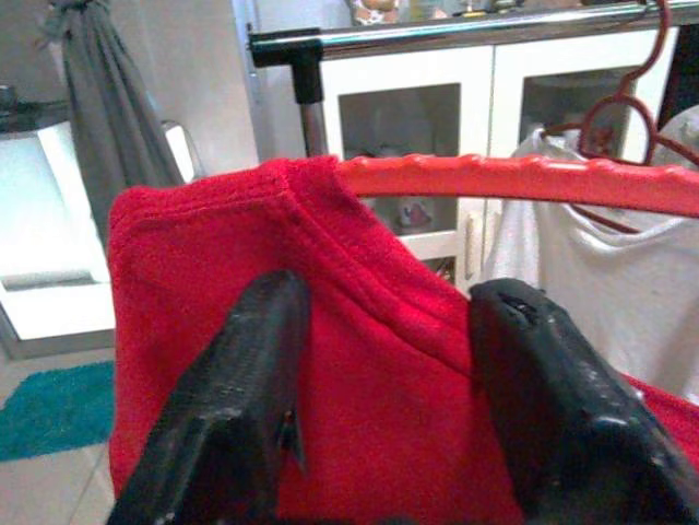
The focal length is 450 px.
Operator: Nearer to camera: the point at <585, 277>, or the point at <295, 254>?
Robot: Of the point at <585, 277> and the point at <295, 254>, the lower depth value goes to the point at <295, 254>.
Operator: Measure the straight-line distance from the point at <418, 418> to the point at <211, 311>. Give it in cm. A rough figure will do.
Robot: The point at <418, 418> and the point at <211, 311> sit about 5cm from each other.
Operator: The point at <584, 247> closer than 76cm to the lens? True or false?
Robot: true
